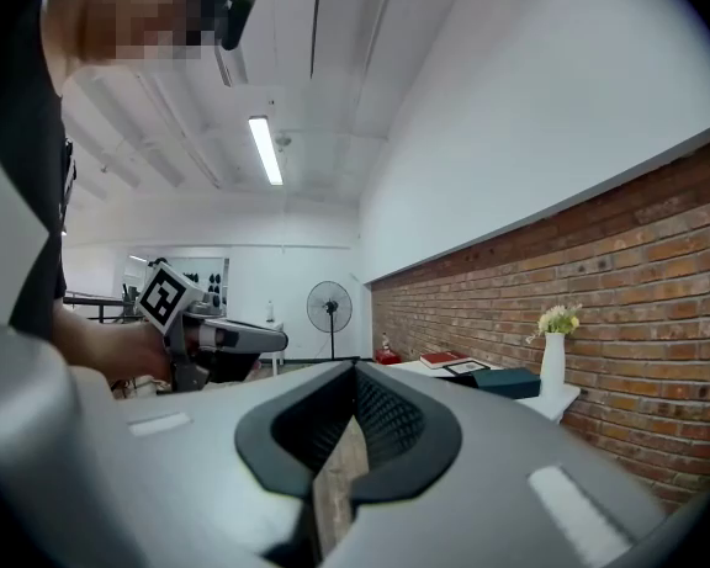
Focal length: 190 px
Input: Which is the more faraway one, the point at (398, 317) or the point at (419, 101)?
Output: The point at (398, 317)
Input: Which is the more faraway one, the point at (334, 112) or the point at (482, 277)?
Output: The point at (334, 112)
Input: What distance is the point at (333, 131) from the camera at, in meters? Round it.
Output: About 1.9 m
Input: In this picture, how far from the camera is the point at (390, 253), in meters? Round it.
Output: About 2.0 m
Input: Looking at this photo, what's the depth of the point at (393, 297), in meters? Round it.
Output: About 2.3 m
